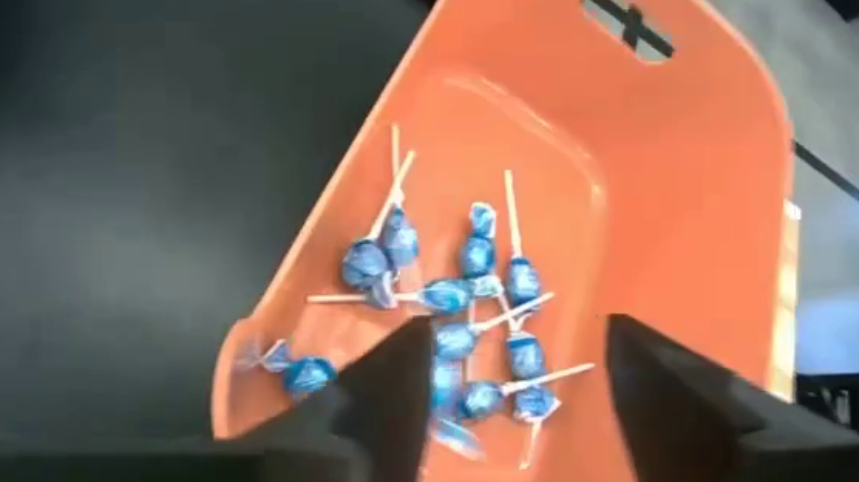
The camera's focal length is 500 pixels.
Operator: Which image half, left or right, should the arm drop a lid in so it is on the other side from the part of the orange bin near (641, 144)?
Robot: left
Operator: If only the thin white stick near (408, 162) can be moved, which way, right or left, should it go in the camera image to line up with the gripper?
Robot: right
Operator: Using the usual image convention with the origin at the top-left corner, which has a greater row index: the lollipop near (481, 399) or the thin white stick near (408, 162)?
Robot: the lollipop
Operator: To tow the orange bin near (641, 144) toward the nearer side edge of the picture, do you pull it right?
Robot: yes
